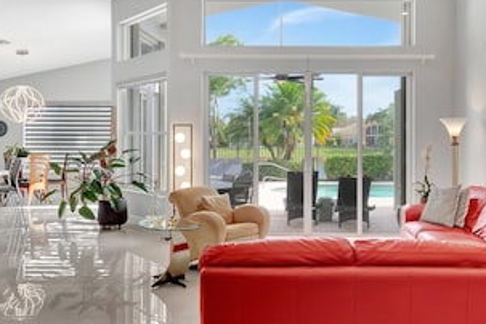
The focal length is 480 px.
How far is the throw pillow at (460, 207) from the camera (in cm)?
478.5
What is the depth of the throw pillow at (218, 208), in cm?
508.2
